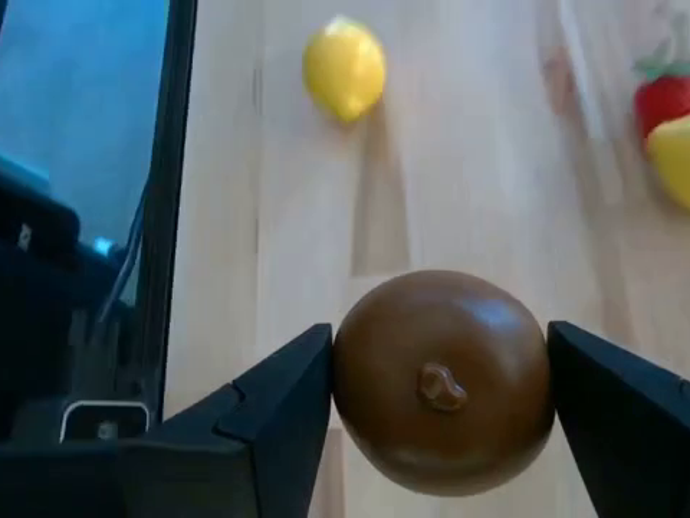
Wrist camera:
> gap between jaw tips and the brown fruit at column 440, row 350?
26 mm
